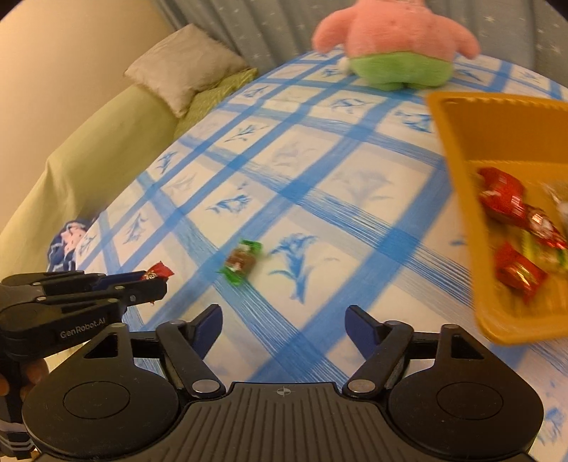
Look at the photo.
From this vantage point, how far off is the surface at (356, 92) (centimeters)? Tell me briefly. 34.8 centimetres from the camera.
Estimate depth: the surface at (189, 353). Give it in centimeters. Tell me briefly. About 7.2 centimetres from the camera.
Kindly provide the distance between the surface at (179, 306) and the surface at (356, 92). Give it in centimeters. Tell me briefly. approx 37.8 centimetres
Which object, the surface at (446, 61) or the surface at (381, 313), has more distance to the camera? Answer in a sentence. The surface at (446, 61) is further away.
